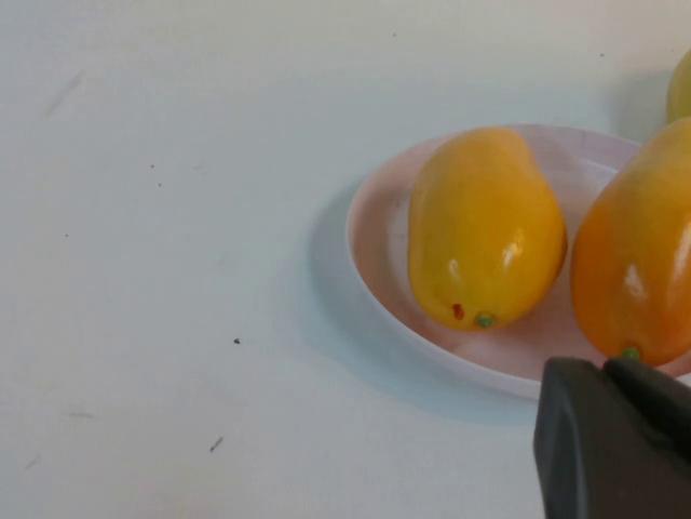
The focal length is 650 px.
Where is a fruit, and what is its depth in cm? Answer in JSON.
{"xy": [486, 224], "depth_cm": 24.5}
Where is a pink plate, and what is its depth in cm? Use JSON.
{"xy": [504, 359], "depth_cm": 27.0}
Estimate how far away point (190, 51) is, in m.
0.517
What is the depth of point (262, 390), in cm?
26.7
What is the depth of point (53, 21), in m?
0.575
